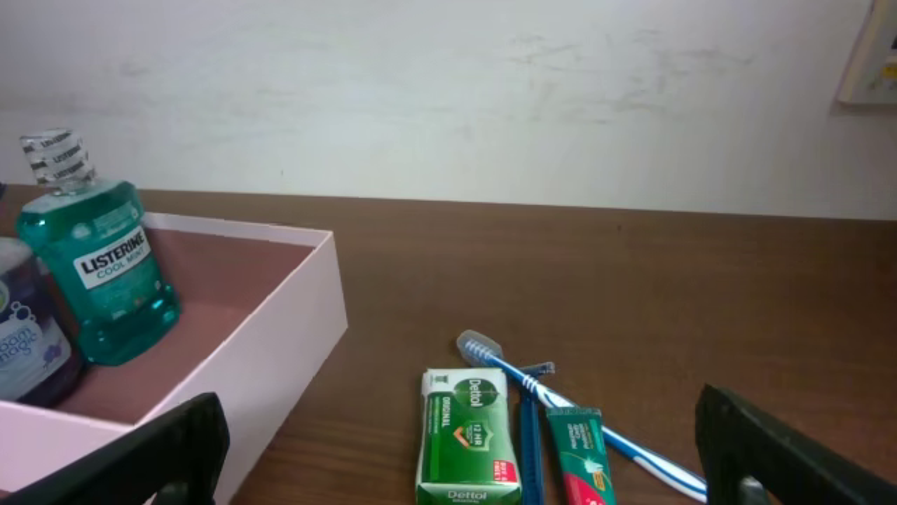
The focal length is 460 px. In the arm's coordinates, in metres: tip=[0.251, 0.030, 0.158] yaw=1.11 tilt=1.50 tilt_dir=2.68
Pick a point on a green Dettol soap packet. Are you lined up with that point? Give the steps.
Green Dettol soap packet: pixel (471, 435)
Going straight down, the gripper lands: below the picture
Offset right in the picture ≈ 0.012 m
Offset up in the picture ≈ 0.108 m
Picture right, in the arm's axes = (cos(yaw), sin(yaw)) = (cos(1.11), sin(1.11)) = (0.445, 0.896)
Picture up, in the arm's axes = (-sin(yaw), cos(yaw)) = (-0.896, 0.445)
Move = offset right × picture right + offset up × picture up = 0.012 × (0.445, 0.896) + 0.108 × (-0.896, 0.445) = (-0.091, 0.059) m
Goal = tip + move = (0.251, 0.030) + (-0.091, 0.059) = (0.160, 0.089) m
Distance to move = √((-0.091)² + 0.059²) = 0.108 m
Lined up (within 0.02 m)? 0.108 ≥ 0.02, so no
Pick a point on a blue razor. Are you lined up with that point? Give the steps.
Blue razor: pixel (530, 442)
Going straight down, the gripper lands: below the picture
Offset right in the picture ≈ 0.048 m
Offset up in the picture ≈ 0.115 m
Picture right, in the arm's axes = (cos(yaw), sin(yaw)) = (cos(1.11), sin(1.11)) = (0.445, 0.896)
Picture up, in the arm's axes = (-sin(yaw), cos(yaw)) = (-0.896, 0.445)
Move = offset right × picture right + offset up × picture up = 0.048 × (0.445, 0.896) + 0.115 × (-0.896, 0.445) = (-0.082, 0.094) m
Goal = tip + move = (0.251, 0.030) + (-0.082, 0.094) = (0.169, 0.124) m
Distance to move = √((-0.082)² + 0.094²) = 0.125 m
Lined up (within 0.02 m)? 0.125 ≥ 0.02, so no
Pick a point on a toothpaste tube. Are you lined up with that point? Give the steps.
Toothpaste tube: pixel (578, 456)
Going straight down, the gripper lands: below the picture
Offset right in the picture ≈ 0.072 m
Offset up in the picture ≈ 0.103 m
Picture right, in the arm's axes = (cos(yaw), sin(yaw)) = (cos(1.11), sin(1.11)) = (0.445, 0.896)
Picture up, in the arm's axes = (-sin(yaw), cos(yaw)) = (-0.896, 0.445)
Move = offset right × picture right + offset up × picture up = 0.072 × (0.445, 0.896) + 0.103 × (-0.896, 0.445) = (-0.060, 0.110) m
Goal = tip + move = (0.251, 0.030) + (-0.060, 0.110) = (0.191, 0.140) m
Distance to move = √((-0.060)² + 0.110²) = 0.125 m
Lined up (within 0.02 m)? 0.125 ≥ 0.02, so no
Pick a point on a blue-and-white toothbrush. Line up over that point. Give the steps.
Blue-and-white toothbrush: pixel (552, 397)
Going straight down, the gripper lands: below the picture
Offset right in the picture ≈ 0.068 m
Offset up in the picture ≈ 0.151 m
Picture right, in the arm's axes = (cos(yaw), sin(yaw)) = (cos(1.11), sin(1.11)) = (0.445, 0.896)
Picture up, in the arm's axes = (-sin(yaw), cos(yaw)) = (-0.896, 0.445)
Move = offset right × picture right + offset up × picture up = 0.068 × (0.445, 0.896) + 0.151 × (-0.896, 0.445) = (-0.105, 0.128) m
Goal = tip + move = (0.251, 0.030) + (-0.105, 0.128) = (0.146, 0.158) m
Distance to move = √((-0.105)² + 0.128²) = 0.166 m
Lined up to begin with (within 0.02 m)? 0.166 ≥ 0.02, so no
